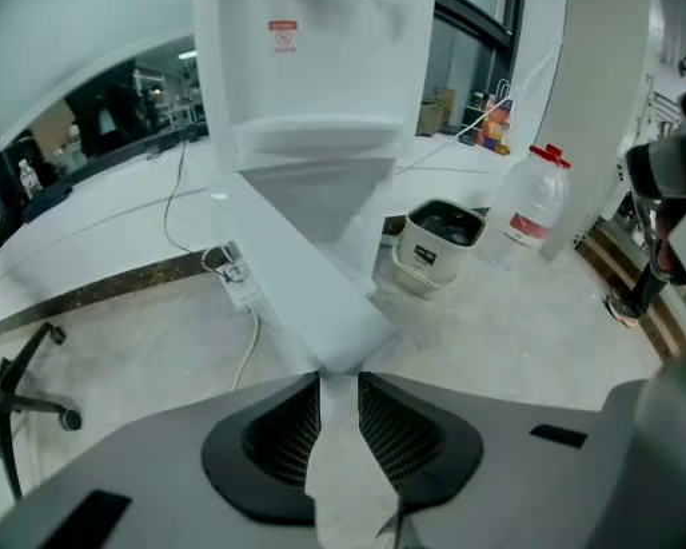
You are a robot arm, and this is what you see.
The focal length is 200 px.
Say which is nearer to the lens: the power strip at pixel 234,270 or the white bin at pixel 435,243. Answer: The white bin.
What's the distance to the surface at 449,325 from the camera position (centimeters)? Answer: 53.7 cm.
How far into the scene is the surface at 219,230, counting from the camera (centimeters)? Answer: 54.0 cm.
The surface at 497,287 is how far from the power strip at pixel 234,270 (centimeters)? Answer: 92.0 cm.
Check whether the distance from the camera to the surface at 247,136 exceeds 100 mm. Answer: Yes.
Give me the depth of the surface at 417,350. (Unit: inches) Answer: 19.0 in.
